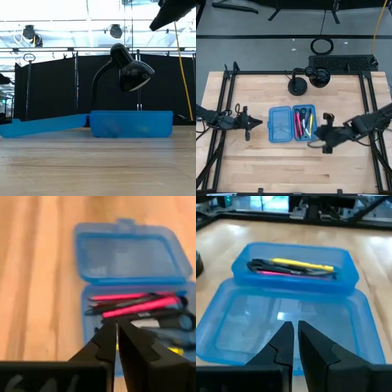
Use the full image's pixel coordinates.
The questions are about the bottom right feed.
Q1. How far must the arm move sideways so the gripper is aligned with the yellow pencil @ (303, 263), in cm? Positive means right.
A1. 4.1

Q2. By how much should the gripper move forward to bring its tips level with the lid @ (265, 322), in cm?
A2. 13.4

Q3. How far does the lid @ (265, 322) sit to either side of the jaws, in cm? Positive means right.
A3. -2.8

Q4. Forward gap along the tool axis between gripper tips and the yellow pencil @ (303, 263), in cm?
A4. 25.6

